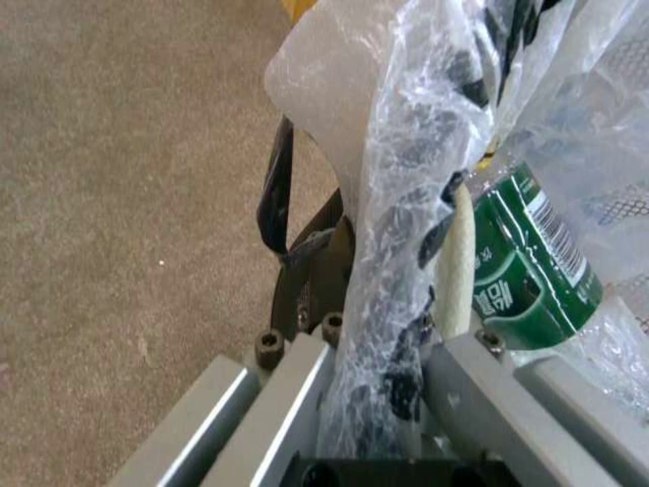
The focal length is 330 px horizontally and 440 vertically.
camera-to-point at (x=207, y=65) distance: 0.537 m
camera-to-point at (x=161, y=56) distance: 0.516 m
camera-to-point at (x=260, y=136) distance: 0.513 m
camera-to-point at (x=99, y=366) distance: 0.339 m
